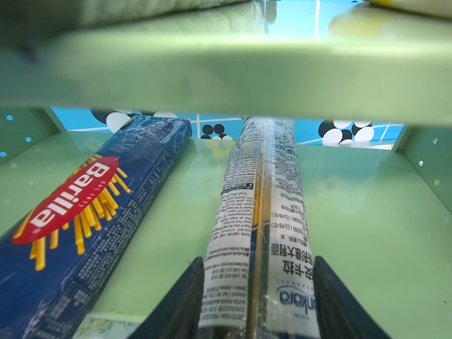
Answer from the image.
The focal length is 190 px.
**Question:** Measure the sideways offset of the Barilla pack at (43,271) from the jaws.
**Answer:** 11.8 centimetres to the left.

